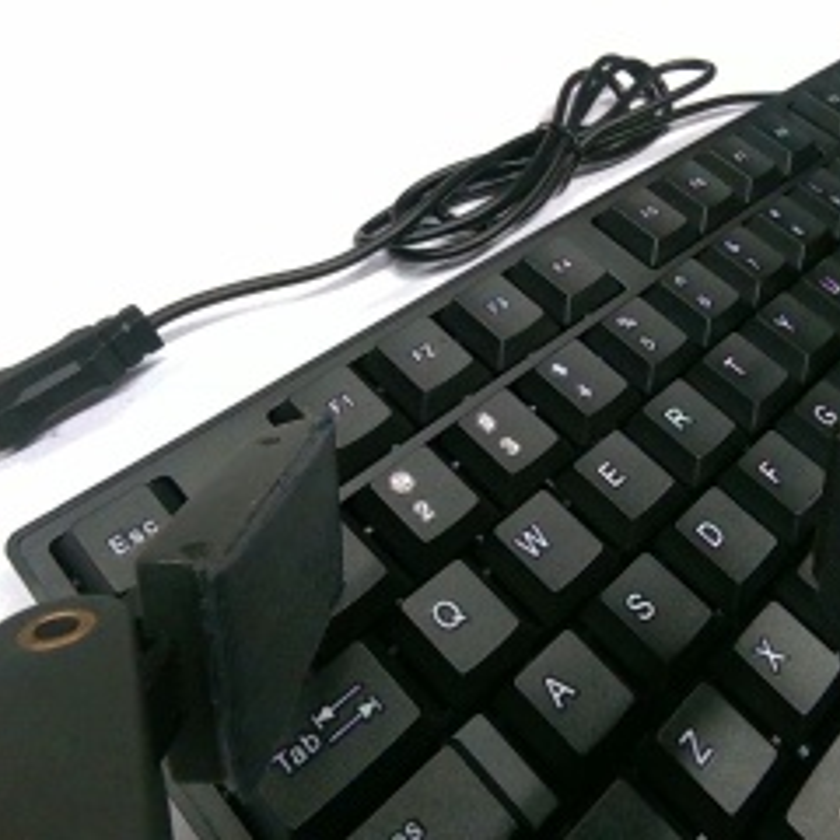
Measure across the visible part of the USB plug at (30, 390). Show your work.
Real size ~ 1.2 cm
Edges: (17, 364), (47, 423)
Size in pixels = sqrt((47 - 17)**2 + (423 - 364)**2) = 66 px
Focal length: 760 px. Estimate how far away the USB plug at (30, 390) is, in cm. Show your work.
Depth = focal length * real size / size in pixels = 760 * 1.2 / 66 = 13.8 cm
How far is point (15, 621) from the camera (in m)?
0.06
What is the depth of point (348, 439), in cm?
12.7
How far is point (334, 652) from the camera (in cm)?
11.0
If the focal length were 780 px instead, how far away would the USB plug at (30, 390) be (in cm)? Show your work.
Depth = focal length * real size / size in pixels = 780 * 1.2 / 66 = 14.2 cm
